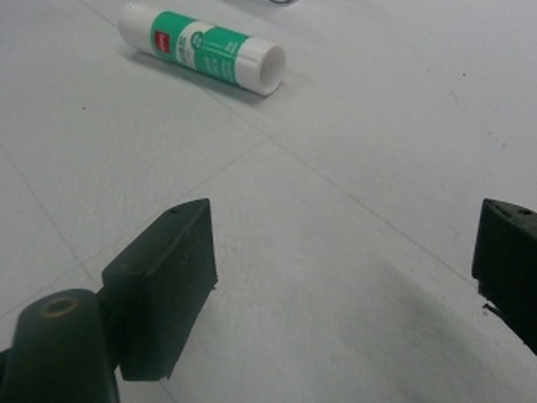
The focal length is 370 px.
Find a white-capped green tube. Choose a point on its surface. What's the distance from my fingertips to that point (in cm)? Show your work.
Where the fingertips would meet: pixel (340, 222), depth: about 11.2 cm
White-capped green tube: pixel (237, 57), depth: about 17.5 cm
Forward = object depth - fingertip depth = 17.5 - 11.2 = 6.3 cm
Right of the fingertips: about -4.4 cm
Down from the fingertips: about -7.5 cm
Straight-line distance = sqrt(forward^2 + right^2 + down^2) = sqrt(6.3^2 + (-4.4)^2 + (-7.5)^2) = 10.7 cm
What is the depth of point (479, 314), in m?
0.122
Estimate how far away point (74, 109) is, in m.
0.188
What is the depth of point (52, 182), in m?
0.159
